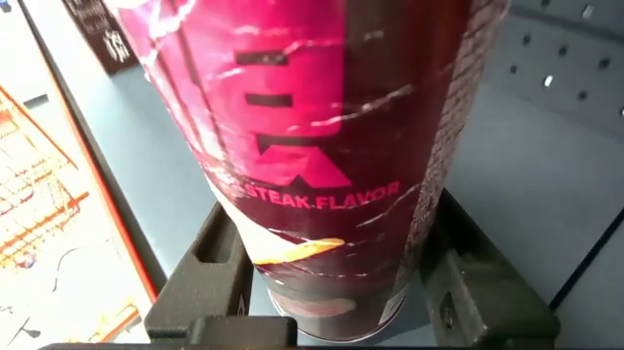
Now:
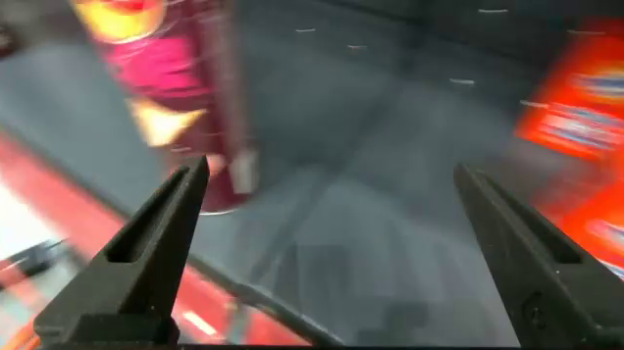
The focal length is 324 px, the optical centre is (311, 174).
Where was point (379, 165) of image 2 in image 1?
[597, 337]
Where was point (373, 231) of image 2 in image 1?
out of view
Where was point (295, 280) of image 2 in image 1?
out of view
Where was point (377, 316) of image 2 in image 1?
out of view
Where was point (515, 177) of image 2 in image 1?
out of view
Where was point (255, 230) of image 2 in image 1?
out of view
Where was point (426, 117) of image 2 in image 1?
out of view
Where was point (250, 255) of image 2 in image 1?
out of view
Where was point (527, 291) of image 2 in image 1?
on the gripper
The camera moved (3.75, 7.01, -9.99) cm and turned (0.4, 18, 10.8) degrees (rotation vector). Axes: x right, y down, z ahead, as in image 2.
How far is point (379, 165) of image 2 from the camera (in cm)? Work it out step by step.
In image 1: (597, 337)
Lens distortion: small
Corrected for the turn = (597, 337) rotated by (-0.4, -18, -10.8) degrees = (471, 271)
Shift in y = 271 - 165 = 106 px
Pixels from centre = 271 - 174 = 97 px
Depth = (focal length * move down - pixels from centre * move ahead) / shift = (324 * 7.01 - 97 * (-9.99)) / 106 = (2271.24 - (-969.03)) / 106 = 3240.27 / 106 = 30.6 cm
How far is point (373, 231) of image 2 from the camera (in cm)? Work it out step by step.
In image 1: out of view, so can't triangulate
Depth: about 25.5 cm
